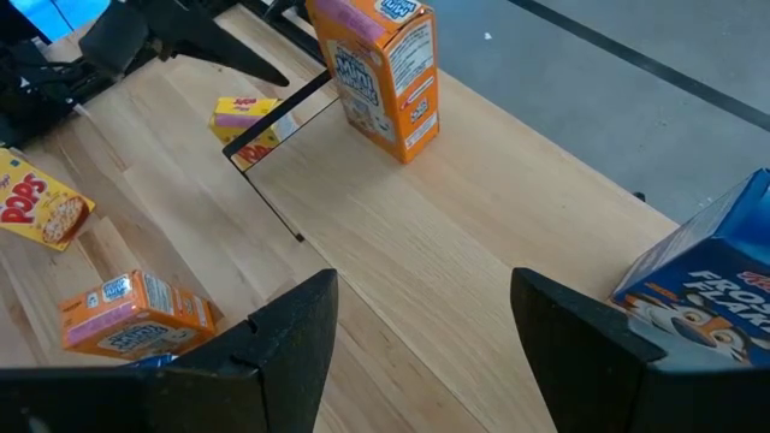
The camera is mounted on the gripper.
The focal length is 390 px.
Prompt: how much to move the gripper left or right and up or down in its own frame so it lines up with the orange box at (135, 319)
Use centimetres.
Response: 22.9 centimetres left and 14.1 centimetres down

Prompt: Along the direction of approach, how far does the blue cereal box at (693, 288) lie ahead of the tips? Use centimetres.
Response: 6.0 centimetres

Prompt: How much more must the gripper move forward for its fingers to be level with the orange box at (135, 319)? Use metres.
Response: 0.180 metres

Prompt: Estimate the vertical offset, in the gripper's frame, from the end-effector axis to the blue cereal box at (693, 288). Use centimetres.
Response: 3.8 centimetres down

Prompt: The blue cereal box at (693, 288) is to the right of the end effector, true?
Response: yes

